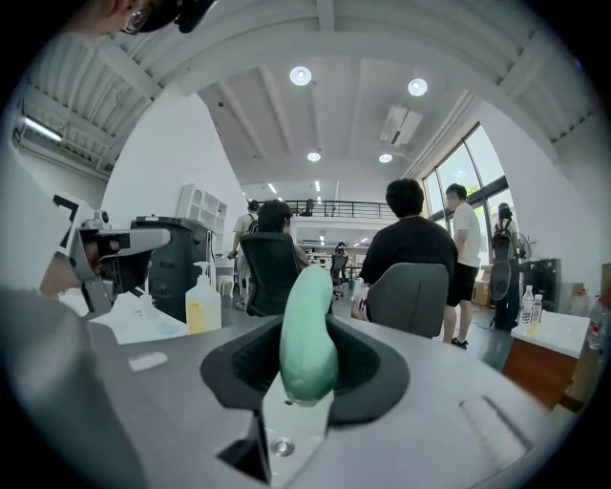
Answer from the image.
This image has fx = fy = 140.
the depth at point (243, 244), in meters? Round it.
Maybe 0.93 meters.
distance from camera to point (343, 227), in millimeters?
Looks like 6120 millimeters.
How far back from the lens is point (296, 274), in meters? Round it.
Estimated at 0.82 meters.
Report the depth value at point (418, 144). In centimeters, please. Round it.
About 369 centimeters.
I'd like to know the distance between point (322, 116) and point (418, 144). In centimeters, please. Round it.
Close to 354 centimeters.
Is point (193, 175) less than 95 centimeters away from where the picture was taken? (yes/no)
no
